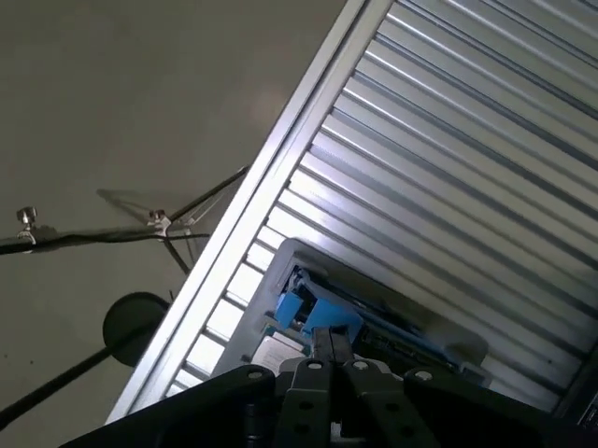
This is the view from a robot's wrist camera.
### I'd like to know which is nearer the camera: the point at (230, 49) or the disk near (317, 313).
the disk near (317, 313)

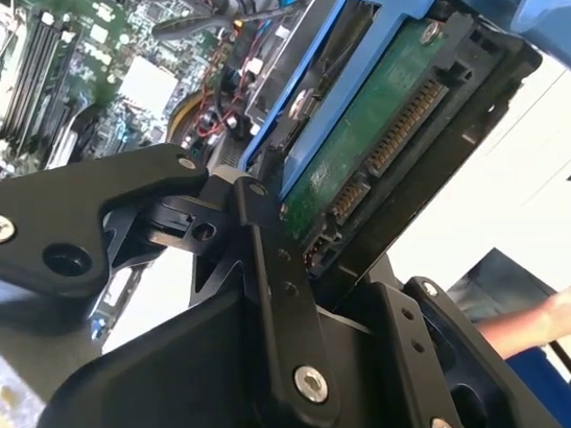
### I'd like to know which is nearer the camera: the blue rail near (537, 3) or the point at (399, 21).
the blue rail near (537, 3)

